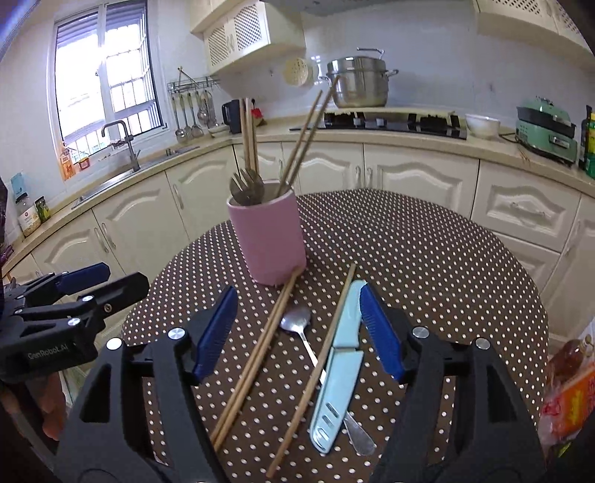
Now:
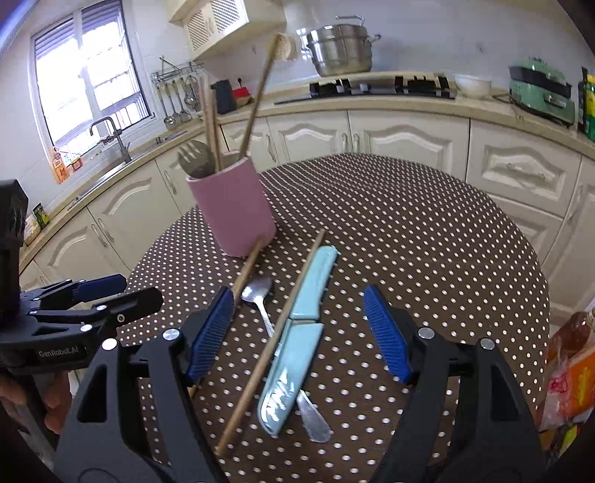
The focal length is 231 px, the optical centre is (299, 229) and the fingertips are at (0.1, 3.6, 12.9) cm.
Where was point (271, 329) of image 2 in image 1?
[313, 357]
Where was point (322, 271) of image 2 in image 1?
[358, 304]
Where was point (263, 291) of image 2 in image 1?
[302, 321]
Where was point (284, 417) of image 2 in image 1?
[333, 436]
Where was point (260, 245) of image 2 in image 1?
[295, 275]
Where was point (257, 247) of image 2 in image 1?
[293, 278]
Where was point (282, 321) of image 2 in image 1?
[326, 349]
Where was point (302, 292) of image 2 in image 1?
[341, 323]
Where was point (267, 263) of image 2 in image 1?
[302, 293]
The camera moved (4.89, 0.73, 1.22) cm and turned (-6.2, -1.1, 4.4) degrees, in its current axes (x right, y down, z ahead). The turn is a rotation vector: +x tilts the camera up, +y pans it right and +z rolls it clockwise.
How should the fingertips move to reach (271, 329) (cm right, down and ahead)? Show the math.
Match in image 1: (313, 357)
Lens distortion: too large to triangulate
Depth by eye ≈ 18.1 cm
Right of the camera ≈ -2.4 cm
Down from the camera ≈ 8.5 cm
From the fingertips = (right, down, depth) - fingertips = (-2.4, 8.5, 18.1) - (0.1, 3.6, 12.9) = (-2.5, 4.9, 5.2) cm
Between the fingers? no
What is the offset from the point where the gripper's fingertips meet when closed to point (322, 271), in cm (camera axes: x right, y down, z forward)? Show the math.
Match in image 1: (358, 304)
Lens distortion: too large to triangulate
Depth by eye ≈ 22.1 cm
Right of the camera = (x - centre x) · depth / focal length = (322 - 299) · 22.1 / 231 = 2.2 cm
Down from the camera = (y - centre y) · depth / focal length = (271 - 229) · 22.1 / 231 = 4.0 cm
From the fingertips = (right, down, depth) - fingertips = (2.2, 4.0, 22.1) - (0.1, 3.6, 12.9) = (2.1, 0.4, 9.2) cm
Between the fingers? no
